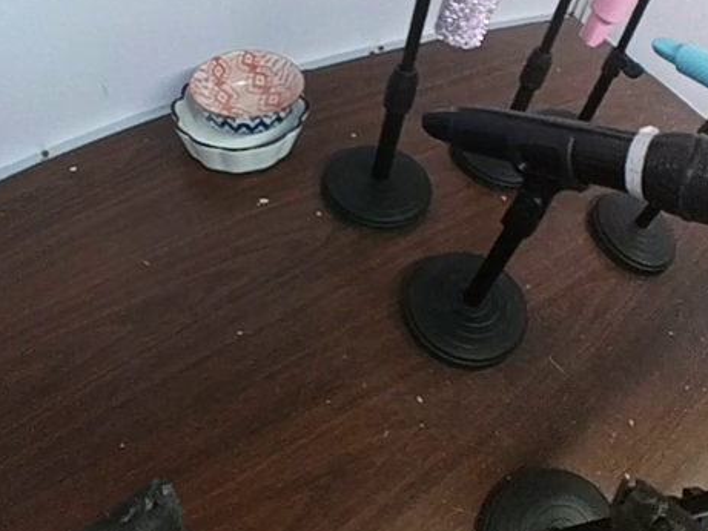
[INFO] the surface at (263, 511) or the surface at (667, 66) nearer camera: surface at (263, 511)
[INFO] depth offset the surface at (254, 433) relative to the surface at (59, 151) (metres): -0.156
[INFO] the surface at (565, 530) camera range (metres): 0.313
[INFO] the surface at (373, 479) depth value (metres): 0.355
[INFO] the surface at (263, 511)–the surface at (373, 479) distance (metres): 0.083
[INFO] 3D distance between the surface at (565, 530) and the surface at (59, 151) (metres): 0.618
